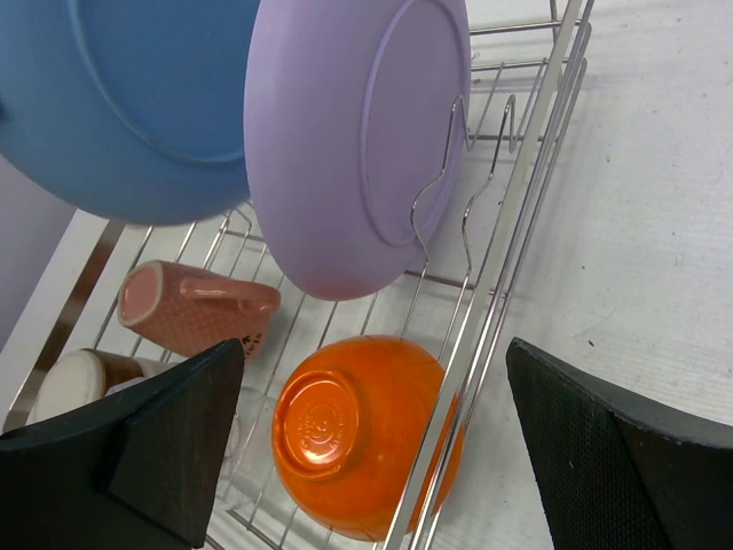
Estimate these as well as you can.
What is the distance between the camera and the prongs at pixel x=430, y=206?
~10.4 inches
From the camera's point of view, is the spot at pixel x=519, y=73 more than 31 inches away?
no
How far does the camera sit from the spot at pixel x=34, y=240?
~25.3 inches
For the log: distance between the spot at pixel x=159, y=377 and the spot at pixel x=318, y=105?
~4.2 inches
depth from camera for the spot at pixel x=318, y=105
~6.4 inches
